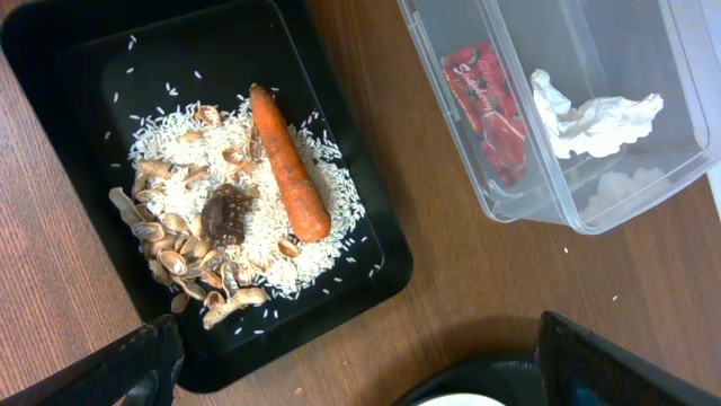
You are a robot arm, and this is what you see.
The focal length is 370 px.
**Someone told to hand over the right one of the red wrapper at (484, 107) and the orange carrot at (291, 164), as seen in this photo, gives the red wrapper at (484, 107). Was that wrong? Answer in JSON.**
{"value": "no"}

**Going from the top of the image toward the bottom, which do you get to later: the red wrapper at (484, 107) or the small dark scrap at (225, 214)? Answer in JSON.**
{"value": "the small dark scrap"}

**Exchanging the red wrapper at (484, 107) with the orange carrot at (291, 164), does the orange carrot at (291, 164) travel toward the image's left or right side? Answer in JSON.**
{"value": "right"}

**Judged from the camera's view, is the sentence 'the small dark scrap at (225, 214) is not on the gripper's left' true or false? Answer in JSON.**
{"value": "false"}

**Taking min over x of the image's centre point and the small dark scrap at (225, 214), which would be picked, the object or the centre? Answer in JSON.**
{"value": "the object"}

